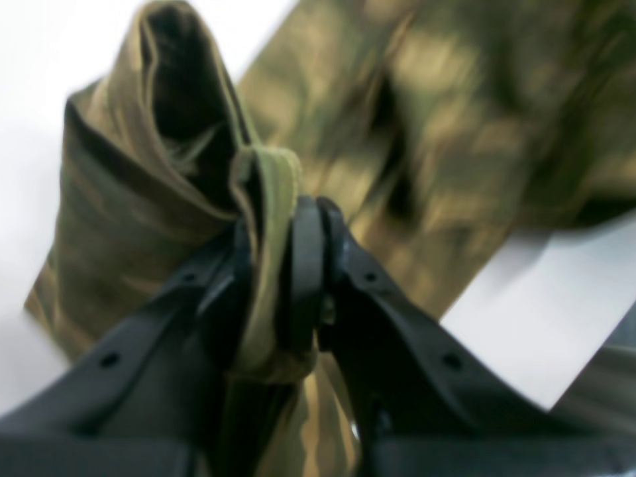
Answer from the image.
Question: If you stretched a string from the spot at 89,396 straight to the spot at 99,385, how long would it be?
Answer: 0.2 cm

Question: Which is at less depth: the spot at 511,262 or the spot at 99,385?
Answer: The spot at 99,385

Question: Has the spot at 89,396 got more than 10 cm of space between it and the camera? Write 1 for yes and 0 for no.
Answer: 0

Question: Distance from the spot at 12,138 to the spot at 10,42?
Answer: 5.4 cm

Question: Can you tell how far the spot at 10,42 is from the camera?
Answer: 18.6 cm

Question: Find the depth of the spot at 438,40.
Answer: 22.7 cm

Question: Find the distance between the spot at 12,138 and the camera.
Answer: 18.6 cm

